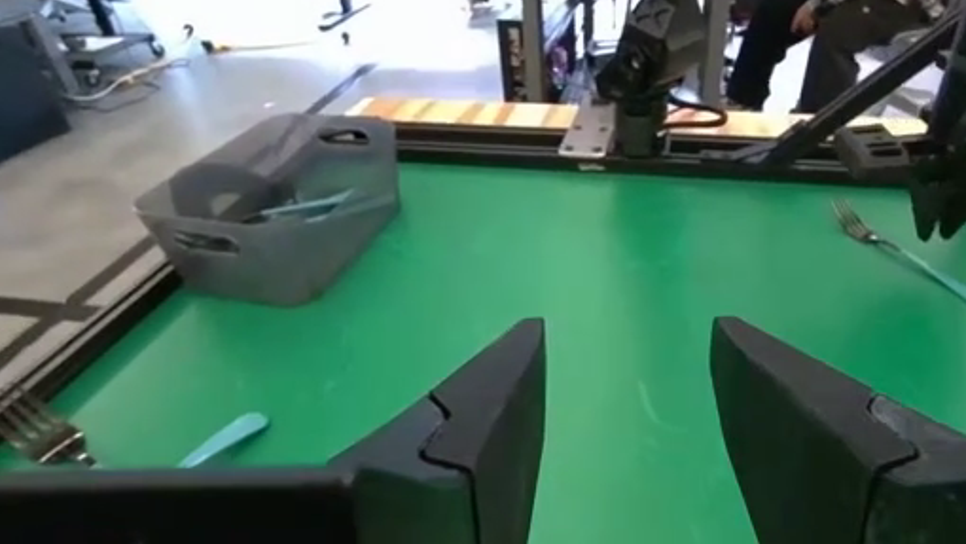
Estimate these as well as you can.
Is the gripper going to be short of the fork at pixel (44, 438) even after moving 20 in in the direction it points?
no
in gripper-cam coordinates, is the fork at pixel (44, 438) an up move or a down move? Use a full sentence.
In the wrist camera frame, the gripper points at the fork at pixel (44, 438) by going down.
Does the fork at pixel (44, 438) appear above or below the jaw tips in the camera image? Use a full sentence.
In the camera image, the fork at pixel (44, 438) is below the jaw tips.
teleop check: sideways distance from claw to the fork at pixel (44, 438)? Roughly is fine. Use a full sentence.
The side offset from the fingertips to the fork at pixel (44, 438) works out to 13 in left.
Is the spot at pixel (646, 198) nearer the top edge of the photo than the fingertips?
Yes.
